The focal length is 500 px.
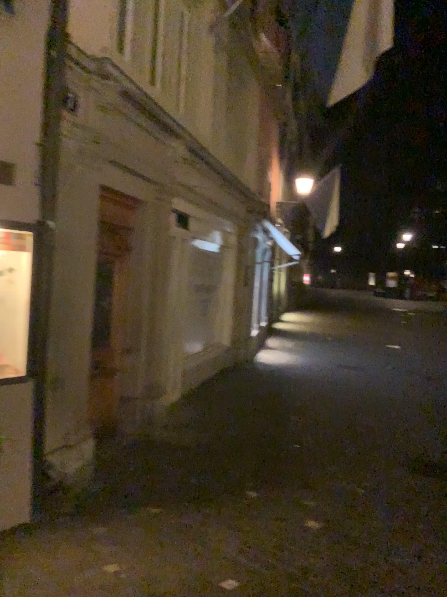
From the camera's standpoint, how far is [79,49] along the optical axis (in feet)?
11.2

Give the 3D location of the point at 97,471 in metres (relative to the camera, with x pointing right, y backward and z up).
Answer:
(-1.04, -4.14, -1.49)

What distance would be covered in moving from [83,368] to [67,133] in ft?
5.77

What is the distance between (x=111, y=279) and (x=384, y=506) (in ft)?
10.3

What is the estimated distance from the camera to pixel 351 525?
359cm

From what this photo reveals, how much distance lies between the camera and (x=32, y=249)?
315cm

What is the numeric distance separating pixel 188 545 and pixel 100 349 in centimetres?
224

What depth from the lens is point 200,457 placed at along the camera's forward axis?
15.5ft

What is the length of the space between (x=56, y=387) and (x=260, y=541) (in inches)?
68.7

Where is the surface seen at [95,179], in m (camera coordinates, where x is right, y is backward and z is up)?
(-1.00, -3.93, 0.88)

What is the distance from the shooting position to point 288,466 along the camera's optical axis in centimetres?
468

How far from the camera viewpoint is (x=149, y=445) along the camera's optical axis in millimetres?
4895

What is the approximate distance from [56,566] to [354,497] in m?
2.40

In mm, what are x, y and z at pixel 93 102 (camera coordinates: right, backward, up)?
(-945, -3641, 1379)

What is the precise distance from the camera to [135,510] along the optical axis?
3.52 meters

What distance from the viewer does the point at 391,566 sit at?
3.09 metres

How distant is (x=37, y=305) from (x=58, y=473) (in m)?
1.34

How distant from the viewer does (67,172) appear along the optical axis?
3451 mm
